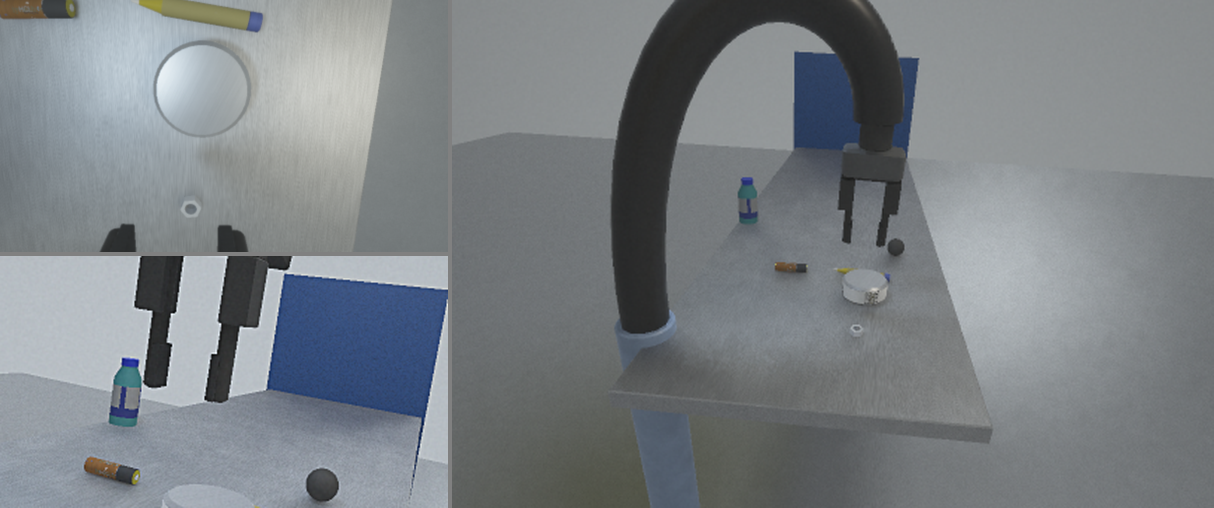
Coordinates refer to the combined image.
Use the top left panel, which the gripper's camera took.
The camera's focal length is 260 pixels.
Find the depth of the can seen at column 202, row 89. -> 21.8 cm
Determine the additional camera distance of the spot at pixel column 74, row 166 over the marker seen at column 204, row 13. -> 5.1 cm
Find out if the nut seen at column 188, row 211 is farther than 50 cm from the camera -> No
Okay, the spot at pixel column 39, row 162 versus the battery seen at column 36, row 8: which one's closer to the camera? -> The battery seen at column 36, row 8
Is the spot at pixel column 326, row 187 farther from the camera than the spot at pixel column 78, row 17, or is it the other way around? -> The spot at pixel column 326, row 187
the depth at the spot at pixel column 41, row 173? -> 26.8 cm
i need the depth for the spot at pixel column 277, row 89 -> 25.8 cm
